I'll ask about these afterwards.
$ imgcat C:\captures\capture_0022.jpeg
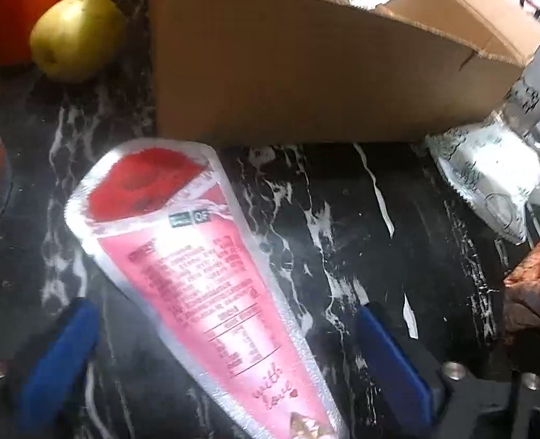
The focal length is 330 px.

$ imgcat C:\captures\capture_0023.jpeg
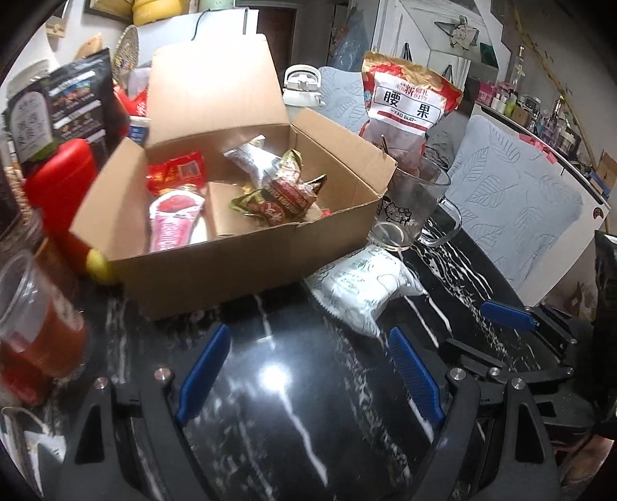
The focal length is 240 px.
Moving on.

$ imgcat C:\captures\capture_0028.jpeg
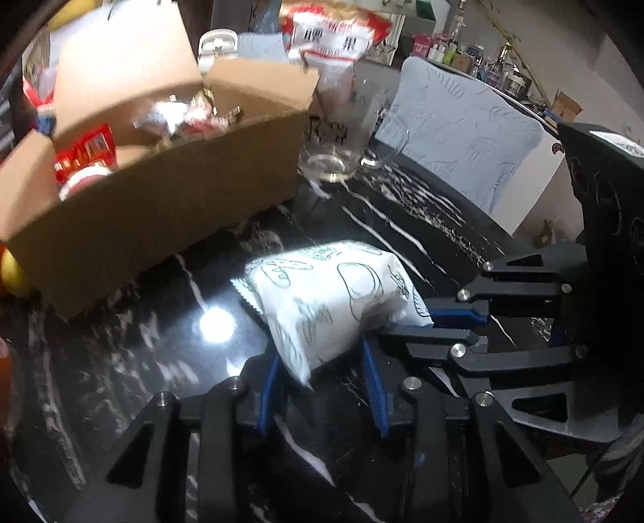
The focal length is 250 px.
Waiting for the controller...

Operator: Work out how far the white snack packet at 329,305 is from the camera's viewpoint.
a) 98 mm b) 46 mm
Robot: a)
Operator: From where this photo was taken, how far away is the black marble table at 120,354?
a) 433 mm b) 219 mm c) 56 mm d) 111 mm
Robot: d)
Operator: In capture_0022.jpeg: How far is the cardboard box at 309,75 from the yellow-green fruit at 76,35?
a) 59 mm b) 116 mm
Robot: b)
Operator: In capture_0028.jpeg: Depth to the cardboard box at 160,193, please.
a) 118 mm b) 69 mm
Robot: a)
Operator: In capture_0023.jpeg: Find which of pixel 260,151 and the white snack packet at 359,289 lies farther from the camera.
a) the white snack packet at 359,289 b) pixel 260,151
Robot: b)
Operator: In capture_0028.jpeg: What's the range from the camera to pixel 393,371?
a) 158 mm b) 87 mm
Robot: b)
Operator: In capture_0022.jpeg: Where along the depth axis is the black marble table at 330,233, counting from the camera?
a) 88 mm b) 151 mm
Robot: b)
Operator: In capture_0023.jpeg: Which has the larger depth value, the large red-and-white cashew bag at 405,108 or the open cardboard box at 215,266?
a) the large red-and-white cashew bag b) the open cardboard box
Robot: a)
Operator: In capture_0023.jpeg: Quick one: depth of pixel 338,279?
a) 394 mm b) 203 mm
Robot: b)
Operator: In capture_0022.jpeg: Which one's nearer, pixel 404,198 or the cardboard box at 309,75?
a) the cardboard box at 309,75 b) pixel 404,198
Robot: a)
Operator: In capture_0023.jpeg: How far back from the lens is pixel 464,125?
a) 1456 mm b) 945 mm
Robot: a)
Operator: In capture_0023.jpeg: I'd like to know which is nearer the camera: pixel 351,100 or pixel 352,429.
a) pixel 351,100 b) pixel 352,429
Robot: b)
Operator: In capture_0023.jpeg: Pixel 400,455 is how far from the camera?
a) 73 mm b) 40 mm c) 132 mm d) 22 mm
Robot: c)
